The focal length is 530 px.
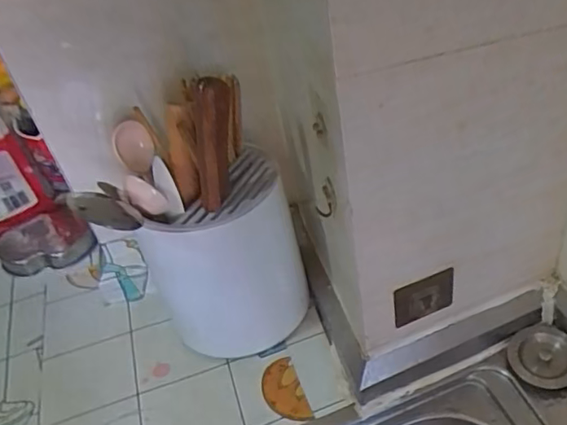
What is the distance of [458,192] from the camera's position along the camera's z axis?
0.47m

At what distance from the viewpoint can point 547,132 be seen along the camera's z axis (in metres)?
0.45

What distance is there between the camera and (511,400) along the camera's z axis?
0.54 m

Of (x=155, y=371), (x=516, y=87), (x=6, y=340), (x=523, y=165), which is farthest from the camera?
(x=6, y=340)

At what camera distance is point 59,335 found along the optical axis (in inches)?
28.74

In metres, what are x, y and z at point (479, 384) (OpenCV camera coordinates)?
(0.223, 0.197, 0.569)

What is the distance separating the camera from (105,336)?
2.333ft

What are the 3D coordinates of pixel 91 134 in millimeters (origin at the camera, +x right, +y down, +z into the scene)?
(-189, -79, 618)

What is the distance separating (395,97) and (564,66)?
6.62 inches

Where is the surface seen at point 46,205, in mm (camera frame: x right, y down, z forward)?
(-338, -8, 900)

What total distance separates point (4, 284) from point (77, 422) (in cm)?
27.5

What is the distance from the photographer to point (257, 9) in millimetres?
602

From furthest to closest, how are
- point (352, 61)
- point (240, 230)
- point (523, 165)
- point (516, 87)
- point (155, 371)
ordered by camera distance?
point (155, 371)
point (240, 230)
point (523, 165)
point (516, 87)
point (352, 61)

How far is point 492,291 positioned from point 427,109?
0.864ft

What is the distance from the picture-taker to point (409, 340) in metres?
0.55

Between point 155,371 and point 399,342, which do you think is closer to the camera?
point 399,342

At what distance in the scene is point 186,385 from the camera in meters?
0.64

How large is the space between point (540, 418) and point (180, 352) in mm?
418

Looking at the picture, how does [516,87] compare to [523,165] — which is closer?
[516,87]

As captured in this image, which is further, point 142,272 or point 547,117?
point 142,272

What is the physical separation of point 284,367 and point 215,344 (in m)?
0.08

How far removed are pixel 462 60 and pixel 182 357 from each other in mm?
462

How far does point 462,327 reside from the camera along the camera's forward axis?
1.865ft
